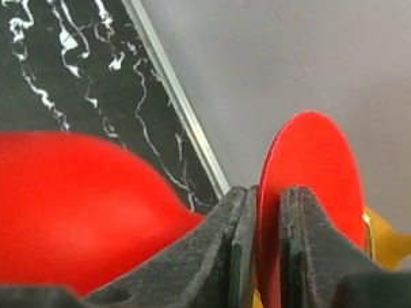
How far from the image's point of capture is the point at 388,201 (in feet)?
1.375

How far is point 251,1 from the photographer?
46.8cm

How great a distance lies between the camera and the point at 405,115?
37.5 centimetres

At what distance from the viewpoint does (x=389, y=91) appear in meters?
0.378

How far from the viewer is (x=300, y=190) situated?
0.439ft

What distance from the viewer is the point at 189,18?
554 millimetres

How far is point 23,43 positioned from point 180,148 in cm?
17.0

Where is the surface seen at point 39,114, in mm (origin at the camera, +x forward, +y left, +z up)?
(491, 141, 35)

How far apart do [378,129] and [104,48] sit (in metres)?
0.279

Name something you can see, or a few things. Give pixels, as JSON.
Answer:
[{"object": "red wine glass", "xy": [37, 212]}]

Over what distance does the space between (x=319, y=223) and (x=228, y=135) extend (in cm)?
46.3

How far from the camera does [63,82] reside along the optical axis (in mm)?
507

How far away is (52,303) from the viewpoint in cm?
3.5

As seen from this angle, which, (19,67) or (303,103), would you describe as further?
(19,67)

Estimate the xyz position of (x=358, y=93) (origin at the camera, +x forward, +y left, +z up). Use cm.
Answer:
(40.3, -11.9, 4.8)

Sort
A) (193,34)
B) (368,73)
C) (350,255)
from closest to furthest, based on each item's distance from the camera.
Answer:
(350,255) < (368,73) < (193,34)

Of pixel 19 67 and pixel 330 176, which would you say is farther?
pixel 19 67

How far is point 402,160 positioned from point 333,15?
124mm
